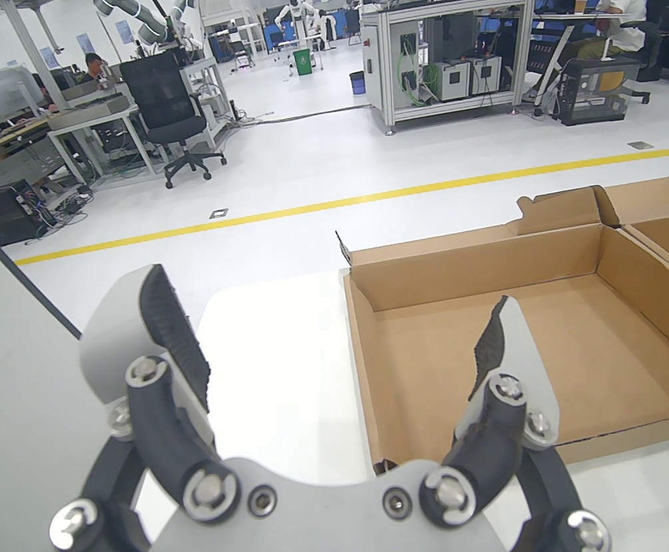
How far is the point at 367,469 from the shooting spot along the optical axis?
0.28 m

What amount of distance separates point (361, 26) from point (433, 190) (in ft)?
6.59

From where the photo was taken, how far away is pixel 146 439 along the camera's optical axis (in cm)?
7.1

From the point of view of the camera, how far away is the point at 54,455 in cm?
41.9

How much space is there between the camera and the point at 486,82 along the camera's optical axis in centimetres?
276.5

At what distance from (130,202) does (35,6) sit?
271.7 cm

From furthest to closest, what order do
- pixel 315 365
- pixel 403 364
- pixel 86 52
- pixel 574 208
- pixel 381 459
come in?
pixel 86 52 > pixel 574 208 > pixel 315 365 > pixel 403 364 > pixel 381 459

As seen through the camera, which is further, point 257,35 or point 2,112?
point 257,35

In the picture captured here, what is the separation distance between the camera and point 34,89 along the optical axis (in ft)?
10.02

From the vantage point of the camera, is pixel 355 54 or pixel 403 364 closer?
pixel 403 364

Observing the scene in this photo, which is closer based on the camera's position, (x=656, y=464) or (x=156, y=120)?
(x=656, y=464)

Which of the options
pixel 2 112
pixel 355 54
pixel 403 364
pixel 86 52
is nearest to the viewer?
pixel 403 364

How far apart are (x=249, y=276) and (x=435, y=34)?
2.77 m

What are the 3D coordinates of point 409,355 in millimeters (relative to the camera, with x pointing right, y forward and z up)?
(83, 350, -87)

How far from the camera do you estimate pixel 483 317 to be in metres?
0.37

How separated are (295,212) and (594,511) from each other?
2.04 meters

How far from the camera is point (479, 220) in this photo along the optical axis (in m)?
1.74

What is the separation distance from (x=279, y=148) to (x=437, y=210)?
6.233ft

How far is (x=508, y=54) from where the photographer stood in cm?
278.4

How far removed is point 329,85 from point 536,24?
2.65 meters

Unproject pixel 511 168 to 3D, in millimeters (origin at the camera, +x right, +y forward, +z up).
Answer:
(1176, 2104, 712)

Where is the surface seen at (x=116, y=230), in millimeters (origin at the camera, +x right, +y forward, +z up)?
(-1681, 2385, 355)

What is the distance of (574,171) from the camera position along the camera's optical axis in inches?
77.32
